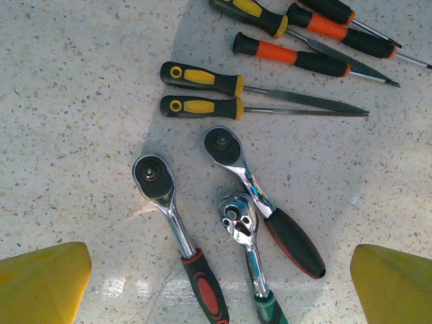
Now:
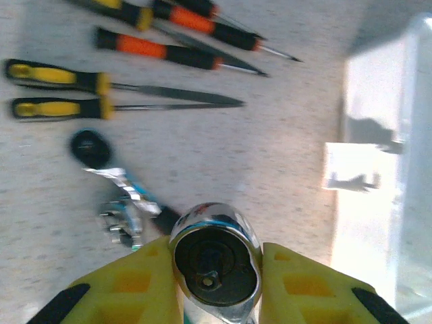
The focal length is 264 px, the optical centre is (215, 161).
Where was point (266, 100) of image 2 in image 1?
[392, 111]
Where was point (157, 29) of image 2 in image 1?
[291, 35]
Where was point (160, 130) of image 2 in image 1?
[281, 134]
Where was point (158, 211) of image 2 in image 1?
[269, 212]
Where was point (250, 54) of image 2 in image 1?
[381, 62]
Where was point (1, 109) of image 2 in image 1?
[155, 104]
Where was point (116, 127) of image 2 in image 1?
[242, 127]
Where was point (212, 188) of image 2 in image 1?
[325, 197]
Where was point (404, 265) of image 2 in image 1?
out of view
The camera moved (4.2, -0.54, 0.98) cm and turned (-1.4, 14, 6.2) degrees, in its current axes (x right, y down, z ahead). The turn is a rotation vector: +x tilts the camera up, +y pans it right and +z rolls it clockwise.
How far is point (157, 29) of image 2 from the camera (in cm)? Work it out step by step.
Match in image 1: (291, 35)
Lens distortion: small
Corrected for the turn = (291, 35) rotated by (1.4, -14, -6.2) degrees = (211, 27)
Shift in x = 211 − 157 = 54 px
Pixels from centre = 211 − 215 = -4 px
Depth = (focal length × move right − pixels from centre × move ahead) / shift = (264 × 4.2 − (-4) × 0.98) / 54 = (1108.8 − (-3.92)) / 54 = 1112.72 / 54 = 20.6 cm
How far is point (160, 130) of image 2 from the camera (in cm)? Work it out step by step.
Match in image 1: (281, 134)
Lens distortion: small
Corrected for the turn = (281, 134) rotated by (1.4, -14, -6.2) degrees = (212, 125)
Shift in x = 212 − 160 = 52 px
Pixels from centre = 212 − 215 = -3 px
Depth = (focal length × move right − pixels from centre × move ahead) / shift = (264 × 4.2 − (-3) × 0.98) / 52 = (1108.8 − (-2.94)) / 52 = 1111.74 / 52 = 21.4 cm
